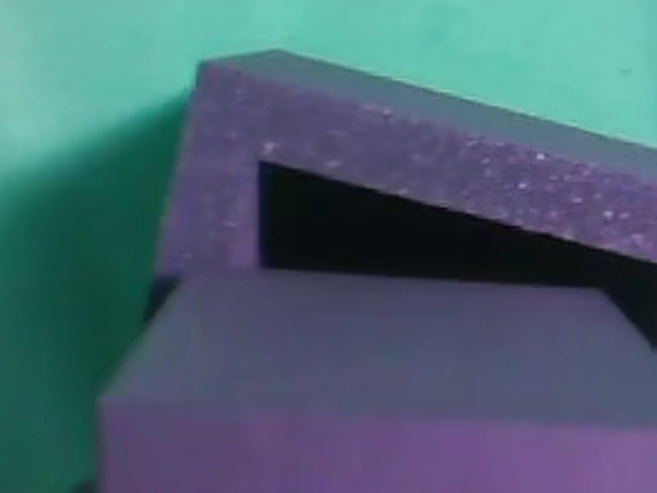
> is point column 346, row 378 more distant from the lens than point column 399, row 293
nope
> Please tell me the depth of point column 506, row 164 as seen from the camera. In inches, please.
6.0 inches
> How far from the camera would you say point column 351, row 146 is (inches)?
6.0 inches
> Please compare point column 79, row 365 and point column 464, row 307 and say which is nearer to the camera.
point column 464, row 307
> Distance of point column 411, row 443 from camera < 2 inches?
nope
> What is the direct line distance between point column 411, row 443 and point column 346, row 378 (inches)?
0.5 inches
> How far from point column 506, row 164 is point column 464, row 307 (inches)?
1.0 inches
